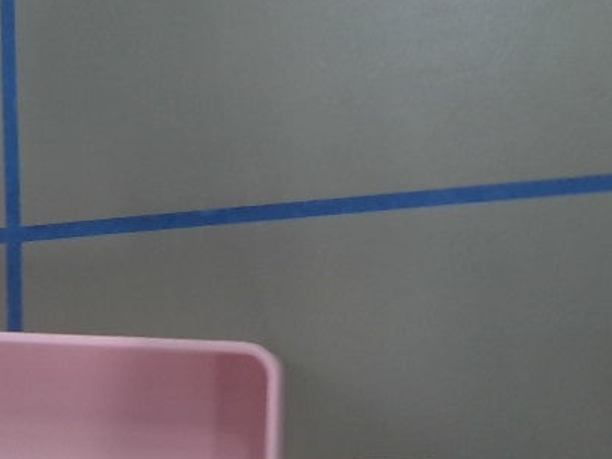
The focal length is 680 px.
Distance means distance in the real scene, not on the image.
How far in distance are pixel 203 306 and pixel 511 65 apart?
23.2cm

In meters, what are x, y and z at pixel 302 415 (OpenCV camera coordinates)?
(-0.002, 0.106, 0.393)

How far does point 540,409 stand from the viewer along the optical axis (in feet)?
1.257

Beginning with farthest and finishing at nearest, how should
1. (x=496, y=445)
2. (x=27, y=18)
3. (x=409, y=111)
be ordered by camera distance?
(x=27, y=18) → (x=409, y=111) → (x=496, y=445)

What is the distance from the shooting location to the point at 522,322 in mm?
389

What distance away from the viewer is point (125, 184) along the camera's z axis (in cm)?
41.7

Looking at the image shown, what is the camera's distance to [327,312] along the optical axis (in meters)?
0.399

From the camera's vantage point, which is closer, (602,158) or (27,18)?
(602,158)

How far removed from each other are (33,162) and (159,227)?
0.095 meters

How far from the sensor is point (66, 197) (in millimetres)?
420

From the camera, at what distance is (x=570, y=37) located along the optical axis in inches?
15.94

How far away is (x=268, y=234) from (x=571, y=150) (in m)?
0.182

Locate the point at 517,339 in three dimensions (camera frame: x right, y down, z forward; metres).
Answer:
(0.118, 0.061, 0.389)

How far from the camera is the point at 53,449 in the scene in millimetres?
399

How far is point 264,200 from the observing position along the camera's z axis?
409 mm

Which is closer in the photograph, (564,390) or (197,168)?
(564,390)

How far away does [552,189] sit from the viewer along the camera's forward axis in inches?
15.60

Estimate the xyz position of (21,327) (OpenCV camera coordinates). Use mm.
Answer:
(-175, 60, 412)

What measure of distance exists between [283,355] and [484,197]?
0.148 meters

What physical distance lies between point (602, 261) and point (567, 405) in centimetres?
8.2

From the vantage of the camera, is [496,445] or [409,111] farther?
[409,111]

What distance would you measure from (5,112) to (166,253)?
14.4 centimetres

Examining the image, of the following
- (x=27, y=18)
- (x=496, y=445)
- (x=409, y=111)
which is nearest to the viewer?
(x=496, y=445)
